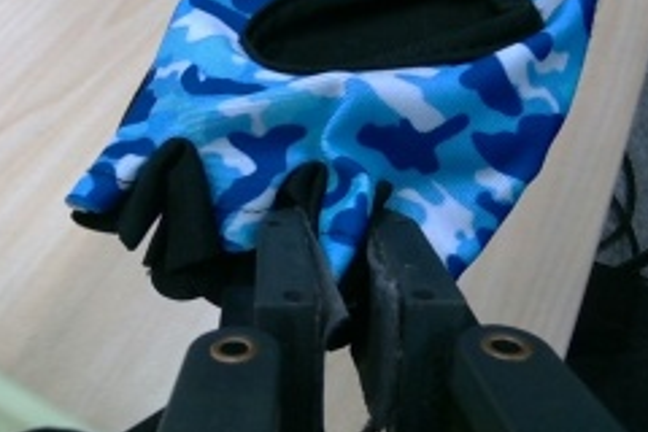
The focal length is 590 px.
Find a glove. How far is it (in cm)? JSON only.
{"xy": [363, 74], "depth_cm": 9.2}
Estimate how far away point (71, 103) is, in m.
0.28
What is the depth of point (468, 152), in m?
0.09
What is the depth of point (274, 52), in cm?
10.3
